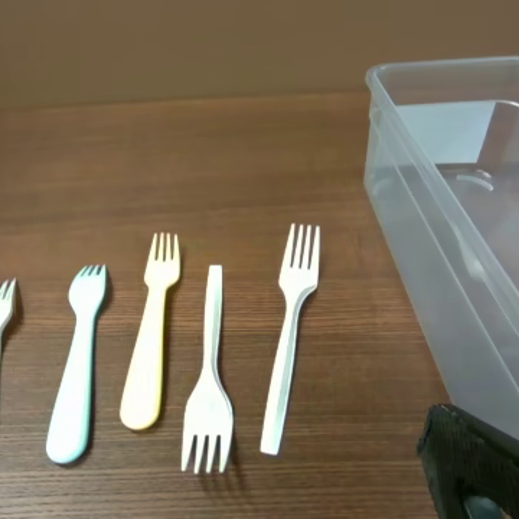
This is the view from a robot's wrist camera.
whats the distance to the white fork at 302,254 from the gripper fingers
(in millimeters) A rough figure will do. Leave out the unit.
276
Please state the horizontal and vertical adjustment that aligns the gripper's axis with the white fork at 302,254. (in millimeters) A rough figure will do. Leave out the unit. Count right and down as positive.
(74, 81)
